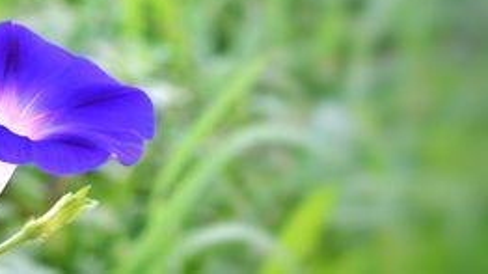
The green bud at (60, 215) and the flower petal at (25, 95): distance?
38 mm

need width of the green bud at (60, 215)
6 mm

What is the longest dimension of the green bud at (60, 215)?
19 mm

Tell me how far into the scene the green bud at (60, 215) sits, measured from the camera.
527 mm

